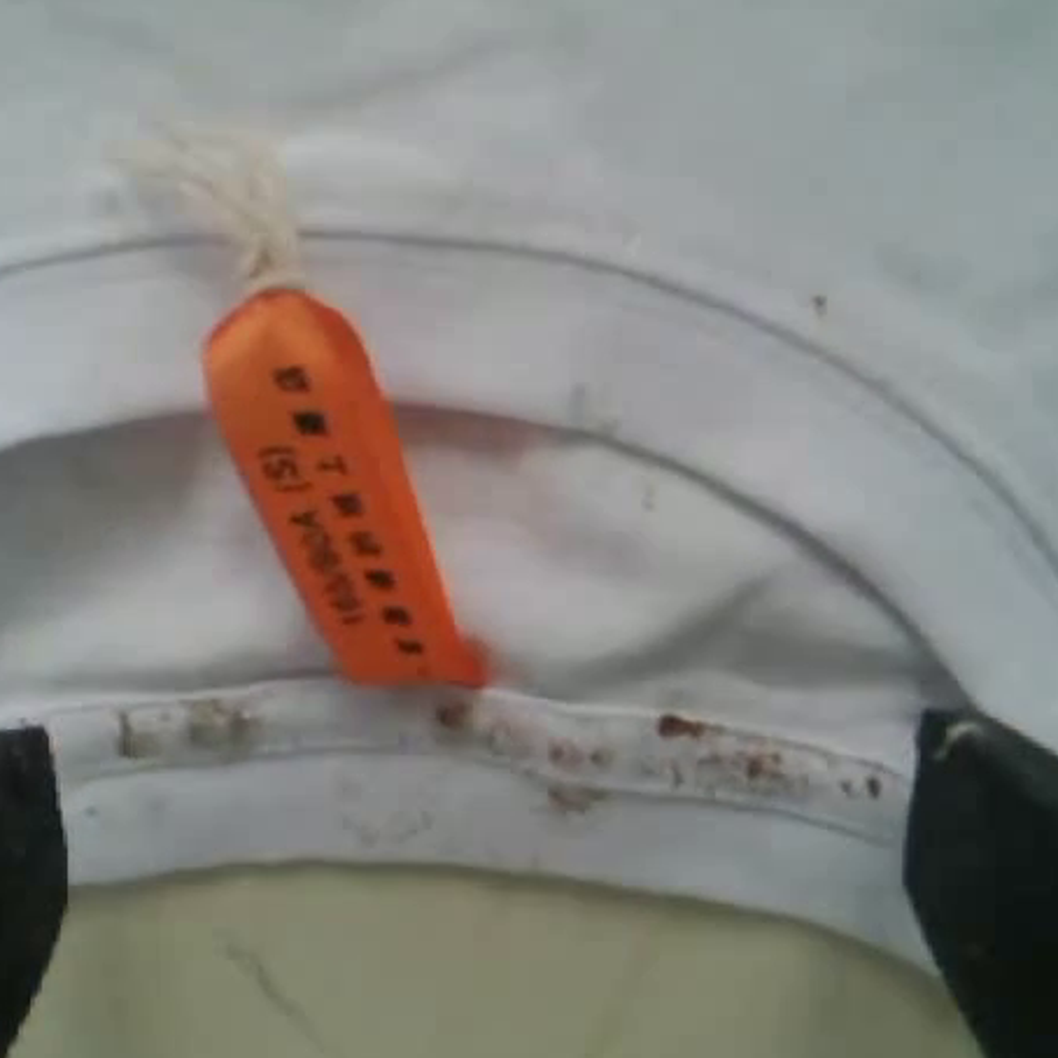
> In the camera image, the collar is absent from which side of the small orange neck tag at pixel (322, 490): left or right?
left
> Going to the collar after the small orange neck tag at pixel (322, 490), would the gripper head right or left?
right
